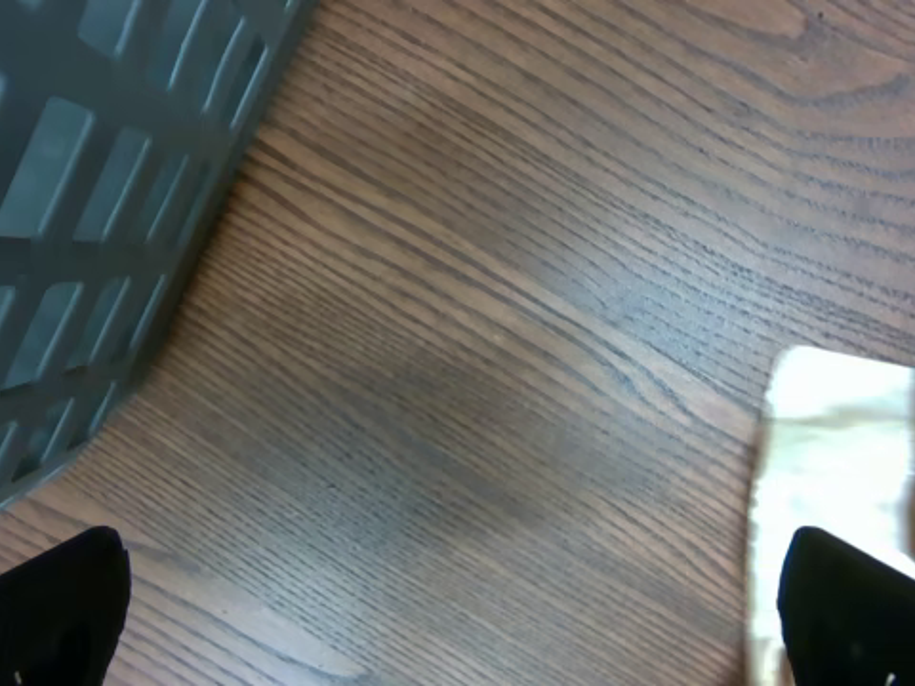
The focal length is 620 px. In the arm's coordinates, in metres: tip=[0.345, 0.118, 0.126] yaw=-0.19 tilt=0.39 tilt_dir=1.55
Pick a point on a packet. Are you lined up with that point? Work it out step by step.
Packet: pixel (906, 465)
Going straight down, the gripper lands at: (465, 412)
Offset right in the image ≈ 0.157 m
Offset up in the image ≈ -0.016 m
Image right, in the arm's axes = (cos(yaw), sin(yaw)) = (cos(-0.19), sin(-0.19)) = (0.982, -0.189)
Image up, in the arm's axes = (-sin(yaw), cos(yaw)) = (0.189, 0.982)
Move = offset right × image right + offset up × image up = 0.157 × (0.982, -0.189) + (-0.016) × (0.189, 0.982) = (0.151, -0.045) m
Target = tip + move = (0.345, 0.118) + (0.151, -0.045) = (0.496, 0.073) m
Length of the move = √(0.151² + (-0.045)²) = 0.158 m
Lined up (within 0.02 m)? 0.158 ≥ 0.02, so no
